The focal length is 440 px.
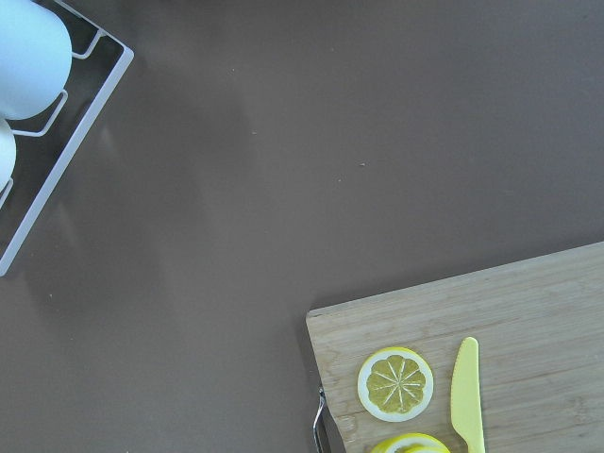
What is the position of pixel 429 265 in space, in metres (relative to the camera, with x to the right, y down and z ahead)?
(0.101, 0.029, 0.348)

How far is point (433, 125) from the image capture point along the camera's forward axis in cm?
34.1

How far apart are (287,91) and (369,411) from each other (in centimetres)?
25.9

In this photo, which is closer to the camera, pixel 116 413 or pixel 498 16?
pixel 498 16

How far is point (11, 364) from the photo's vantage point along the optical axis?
15.12 inches

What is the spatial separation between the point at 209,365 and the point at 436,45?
0.32m

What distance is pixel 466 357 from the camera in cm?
33.2

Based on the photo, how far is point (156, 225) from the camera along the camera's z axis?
0.36 meters

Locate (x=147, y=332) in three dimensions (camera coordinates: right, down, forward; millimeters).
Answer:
(-131, 88, 372)

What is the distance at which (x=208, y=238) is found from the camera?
362mm

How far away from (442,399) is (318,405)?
9.9 centimetres

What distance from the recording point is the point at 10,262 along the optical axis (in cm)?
37.7

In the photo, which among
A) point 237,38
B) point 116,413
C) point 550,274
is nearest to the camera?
point 550,274

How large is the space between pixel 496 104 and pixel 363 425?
0.882 feet

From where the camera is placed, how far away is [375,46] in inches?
13.38

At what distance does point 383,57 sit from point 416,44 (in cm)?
2.6

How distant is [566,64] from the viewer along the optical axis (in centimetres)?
33.0

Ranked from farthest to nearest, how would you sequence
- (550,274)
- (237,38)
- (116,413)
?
(116,413) > (237,38) > (550,274)

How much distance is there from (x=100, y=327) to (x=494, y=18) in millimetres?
403

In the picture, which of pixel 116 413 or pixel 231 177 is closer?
pixel 231 177

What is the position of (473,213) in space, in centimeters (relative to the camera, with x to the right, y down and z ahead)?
(13.4, -1.2, 34.3)

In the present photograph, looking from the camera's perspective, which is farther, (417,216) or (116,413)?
(116,413)

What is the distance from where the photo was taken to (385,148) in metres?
0.34
